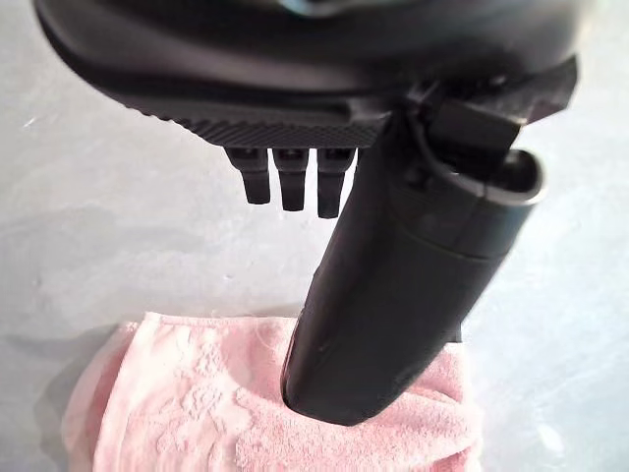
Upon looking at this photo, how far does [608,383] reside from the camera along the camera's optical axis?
1.082 feet

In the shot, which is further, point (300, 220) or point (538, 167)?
point (300, 220)

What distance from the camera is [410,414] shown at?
243 mm

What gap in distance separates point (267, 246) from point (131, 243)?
5.95 inches

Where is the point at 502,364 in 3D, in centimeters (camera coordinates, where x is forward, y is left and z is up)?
(32.6, -20.6, -13.0)

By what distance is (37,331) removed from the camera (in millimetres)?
313

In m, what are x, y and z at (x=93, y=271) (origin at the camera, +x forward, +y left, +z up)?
(0.324, 0.242, -0.029)

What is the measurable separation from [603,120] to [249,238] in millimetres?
481

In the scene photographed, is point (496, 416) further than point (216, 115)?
Yes

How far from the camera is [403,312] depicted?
5.7 centimetres

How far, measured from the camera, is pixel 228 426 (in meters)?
0.232

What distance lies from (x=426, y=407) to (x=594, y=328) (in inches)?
9.86

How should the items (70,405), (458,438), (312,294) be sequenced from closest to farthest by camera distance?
(312,294) < (458,438) < (70,405)

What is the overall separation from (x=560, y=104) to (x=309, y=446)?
0.260 m

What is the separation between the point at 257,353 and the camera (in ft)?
0.850

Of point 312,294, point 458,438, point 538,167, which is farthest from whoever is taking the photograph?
point 458,438

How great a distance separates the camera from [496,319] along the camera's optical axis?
0.334 metres

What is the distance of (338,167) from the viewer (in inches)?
5.45

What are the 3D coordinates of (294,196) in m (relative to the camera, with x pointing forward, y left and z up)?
(0.169, 0.012, 0.028)

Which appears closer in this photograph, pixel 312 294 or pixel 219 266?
pixel 312 294

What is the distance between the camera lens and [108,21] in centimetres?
5.0

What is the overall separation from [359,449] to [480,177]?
25.4cm

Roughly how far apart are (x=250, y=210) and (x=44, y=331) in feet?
0.823
